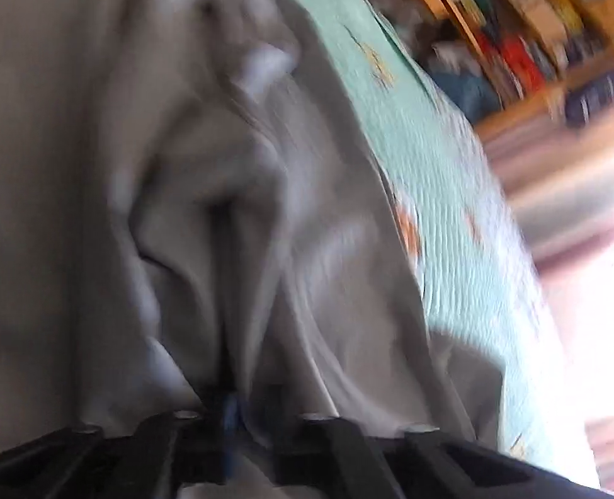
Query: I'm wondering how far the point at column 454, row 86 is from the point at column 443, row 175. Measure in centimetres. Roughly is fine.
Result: Best guess: 176 centimetres.
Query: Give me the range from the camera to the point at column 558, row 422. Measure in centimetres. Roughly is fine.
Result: About 74 centimetres.
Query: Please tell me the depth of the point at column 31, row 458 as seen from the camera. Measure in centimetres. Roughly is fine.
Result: Roughly 6 centimetres.
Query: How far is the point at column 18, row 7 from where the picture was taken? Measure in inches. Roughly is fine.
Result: 5 inches from the camera.
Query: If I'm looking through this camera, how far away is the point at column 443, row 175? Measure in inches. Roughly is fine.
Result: Roughly 25 inches from the viewpoint.
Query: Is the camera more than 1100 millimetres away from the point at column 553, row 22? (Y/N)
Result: Y
